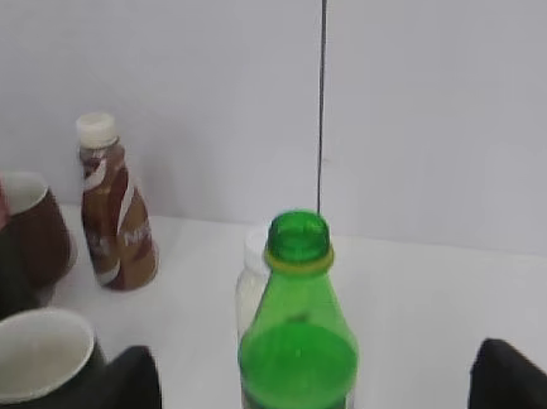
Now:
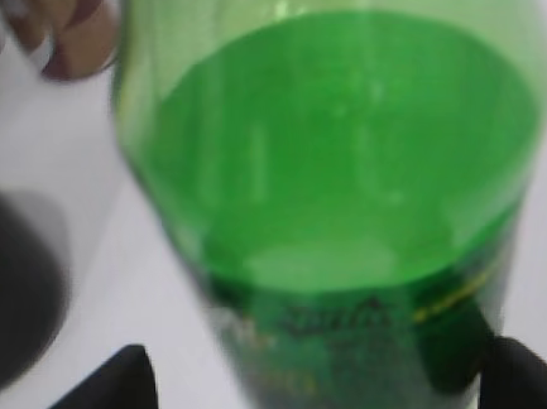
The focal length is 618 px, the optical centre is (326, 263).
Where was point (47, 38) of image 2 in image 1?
[115, 267]
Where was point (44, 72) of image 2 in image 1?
[107, 285]
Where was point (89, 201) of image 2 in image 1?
hidden
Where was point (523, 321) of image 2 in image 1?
out of view
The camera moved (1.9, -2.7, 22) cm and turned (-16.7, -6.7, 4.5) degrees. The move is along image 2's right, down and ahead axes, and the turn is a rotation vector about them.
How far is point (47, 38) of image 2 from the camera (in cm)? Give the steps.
Match in image 1: (115, 267)
Lens distortion: small
With the camera's turn undone = (115, 267) rotated by (16.7, 6.7, -4.5) degrees = (181, 99)
Disparity in x = 181 − 47 = 134 px
Pixels from centre = 181 − 326 = -145 px
Depth = (focal length × move right − pixels from centre × move ahead) / disparity = (618 × 1.9 − (-145) × 22) / 134 = (1174.2 − (-3190)) / 134 = 4364.2 / 134 = 32.6 cm
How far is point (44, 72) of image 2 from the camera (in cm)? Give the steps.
Match in image 1: (107, 285)
Lens distortion: small
With the camera's turn undone = (107, 285) rotated by (16.7, 6.7, -4.5) degrees = (176, 118)
Disparity in x = 176 − 44 = 132 px
Pixels from centre = 176 − 326 = -150 px
Depth = (focal length × move right − pixels from centre × move ahead) / disparity = (618 × 1.9 − (-150) × 22) / 132 = (1174.2 − (-3300)) / 132 = 4474.2 / 132 = 33.9 cm
